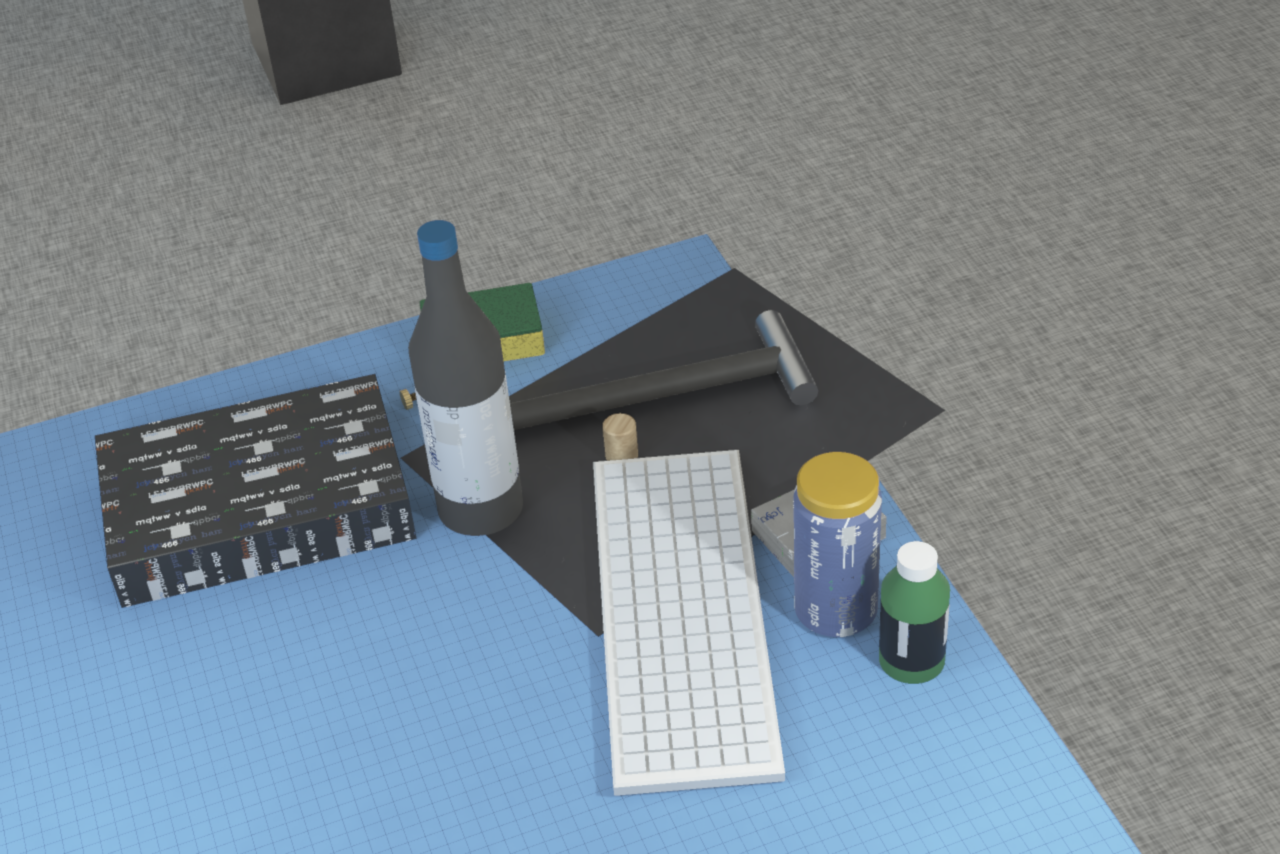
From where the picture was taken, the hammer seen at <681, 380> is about 1.80 m away.
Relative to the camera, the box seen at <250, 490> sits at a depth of 1.68 m.
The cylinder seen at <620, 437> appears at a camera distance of 1.72 m.
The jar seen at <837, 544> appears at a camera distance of 1.50 m.
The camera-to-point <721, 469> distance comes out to 1.72 m.
